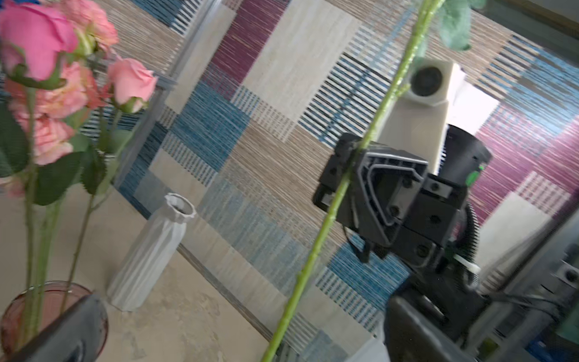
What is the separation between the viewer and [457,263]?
0.349 meters

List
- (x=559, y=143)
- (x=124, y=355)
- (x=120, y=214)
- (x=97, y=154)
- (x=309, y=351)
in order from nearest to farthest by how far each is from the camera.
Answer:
(x=97, y=154) → (x=124, y=355) → (x=559, y=143) → (x=120, y=214) → (x=309, y=351)

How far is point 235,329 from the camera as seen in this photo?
78.4cm

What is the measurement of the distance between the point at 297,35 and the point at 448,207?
2.274ft

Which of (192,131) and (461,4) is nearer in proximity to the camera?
(461,4)

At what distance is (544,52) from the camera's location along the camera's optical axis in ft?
2.356

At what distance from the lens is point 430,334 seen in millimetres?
91

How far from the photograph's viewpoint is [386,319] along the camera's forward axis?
0.359 feet

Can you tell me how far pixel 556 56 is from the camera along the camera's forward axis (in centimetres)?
71.7

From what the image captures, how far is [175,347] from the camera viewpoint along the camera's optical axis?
615 mm

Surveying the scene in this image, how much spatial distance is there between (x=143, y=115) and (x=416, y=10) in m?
0.821

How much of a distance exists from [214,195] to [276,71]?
0.397m

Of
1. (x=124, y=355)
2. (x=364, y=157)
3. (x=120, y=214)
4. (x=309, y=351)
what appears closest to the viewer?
(x=364, y=157)

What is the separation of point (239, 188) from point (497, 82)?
27.07 inches

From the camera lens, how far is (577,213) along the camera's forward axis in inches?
28.80

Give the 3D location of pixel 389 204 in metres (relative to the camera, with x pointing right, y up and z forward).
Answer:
(0.068, -0.014, 0.222)

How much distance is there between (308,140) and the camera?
817 mm

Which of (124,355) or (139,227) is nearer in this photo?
(124,355)

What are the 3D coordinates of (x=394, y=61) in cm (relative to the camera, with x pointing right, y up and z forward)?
(25.8, 28.6, 75.5)

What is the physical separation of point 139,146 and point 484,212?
38.88 inches

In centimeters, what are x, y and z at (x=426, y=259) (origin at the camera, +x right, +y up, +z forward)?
(9.0, -4.8, 22.1)

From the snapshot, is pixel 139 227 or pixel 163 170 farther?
pixel 163 170

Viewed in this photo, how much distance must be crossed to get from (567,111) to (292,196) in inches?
24.98
